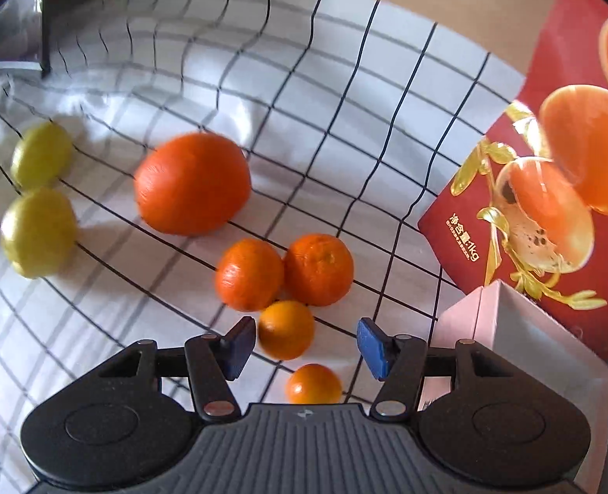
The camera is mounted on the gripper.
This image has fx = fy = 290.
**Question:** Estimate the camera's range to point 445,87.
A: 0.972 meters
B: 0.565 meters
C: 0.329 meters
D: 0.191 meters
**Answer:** D

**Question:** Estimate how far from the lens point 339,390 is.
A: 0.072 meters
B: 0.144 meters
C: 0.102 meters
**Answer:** B

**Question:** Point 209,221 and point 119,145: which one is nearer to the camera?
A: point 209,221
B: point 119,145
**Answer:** A

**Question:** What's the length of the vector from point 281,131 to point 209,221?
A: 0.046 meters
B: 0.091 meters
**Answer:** B

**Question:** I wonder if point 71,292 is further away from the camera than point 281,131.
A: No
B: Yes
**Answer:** A

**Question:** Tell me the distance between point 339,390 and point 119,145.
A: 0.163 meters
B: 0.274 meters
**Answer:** B

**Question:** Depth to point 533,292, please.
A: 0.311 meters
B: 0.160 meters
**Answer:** B

